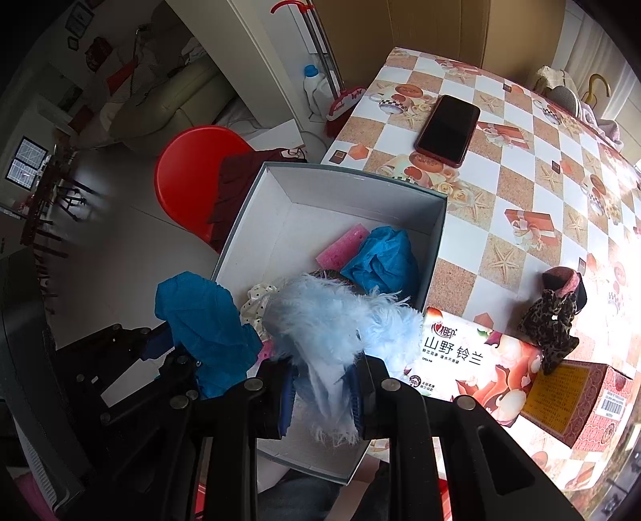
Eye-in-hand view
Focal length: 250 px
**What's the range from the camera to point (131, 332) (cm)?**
13.5 cm

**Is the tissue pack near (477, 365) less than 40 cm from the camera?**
yes

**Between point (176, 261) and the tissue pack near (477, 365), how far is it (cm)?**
132.2 cm

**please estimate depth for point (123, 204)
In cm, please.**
144.9 cm

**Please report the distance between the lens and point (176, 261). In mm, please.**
1133 mm

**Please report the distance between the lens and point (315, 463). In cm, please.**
19.0 cm

